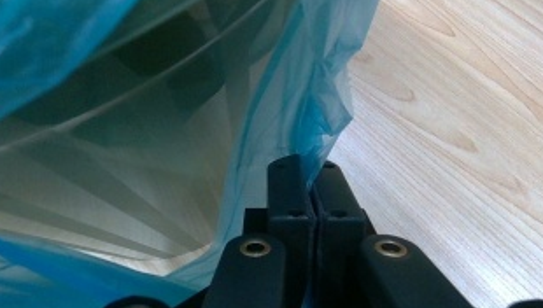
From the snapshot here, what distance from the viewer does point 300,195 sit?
87mm

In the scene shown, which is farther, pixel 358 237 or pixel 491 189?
pixel 491 189

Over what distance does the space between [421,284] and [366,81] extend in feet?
0.721

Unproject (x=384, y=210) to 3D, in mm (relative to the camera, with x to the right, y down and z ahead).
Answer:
(67, 34, 226)

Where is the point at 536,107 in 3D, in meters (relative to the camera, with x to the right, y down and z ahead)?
(0.174, -0.030, 0.254)

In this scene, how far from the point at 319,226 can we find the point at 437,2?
0.276m

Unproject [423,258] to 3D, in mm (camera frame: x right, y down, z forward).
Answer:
(28, 19, 69)

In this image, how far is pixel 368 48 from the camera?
0.277m

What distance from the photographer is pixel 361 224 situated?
0.077 metres

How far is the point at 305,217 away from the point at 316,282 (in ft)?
0.048

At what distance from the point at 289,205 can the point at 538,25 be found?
295 millimetres

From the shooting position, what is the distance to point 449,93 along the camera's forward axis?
0.260 meters

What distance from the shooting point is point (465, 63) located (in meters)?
0.270

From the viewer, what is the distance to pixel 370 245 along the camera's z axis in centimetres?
7.3

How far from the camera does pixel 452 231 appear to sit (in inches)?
8.67

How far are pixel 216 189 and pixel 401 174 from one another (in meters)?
0.114

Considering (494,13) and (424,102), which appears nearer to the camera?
(424,102)

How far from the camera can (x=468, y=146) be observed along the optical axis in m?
0.243

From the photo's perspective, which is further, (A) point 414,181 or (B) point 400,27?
(B) point 400,27

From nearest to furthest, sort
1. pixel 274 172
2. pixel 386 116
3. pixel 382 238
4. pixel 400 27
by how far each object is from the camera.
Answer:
pixel 382 238
pixel 274 172
pixel 386 116
pixel 400 27

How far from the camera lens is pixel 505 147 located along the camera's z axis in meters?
0.242

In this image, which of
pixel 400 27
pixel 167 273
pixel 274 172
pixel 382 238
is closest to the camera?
pixel 382 238

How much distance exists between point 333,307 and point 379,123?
0.617 ft
